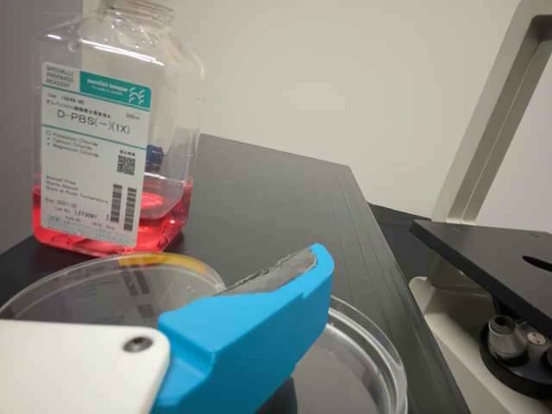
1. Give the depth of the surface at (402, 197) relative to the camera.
1.066 m
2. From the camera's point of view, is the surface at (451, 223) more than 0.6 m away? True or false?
false
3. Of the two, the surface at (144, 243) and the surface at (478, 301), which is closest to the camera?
the surface at (144, 243)
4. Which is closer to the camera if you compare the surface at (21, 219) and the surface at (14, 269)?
the surface at (14, 269)
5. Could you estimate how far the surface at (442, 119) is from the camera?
0.982 m
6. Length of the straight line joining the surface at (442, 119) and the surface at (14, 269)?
1.000 m
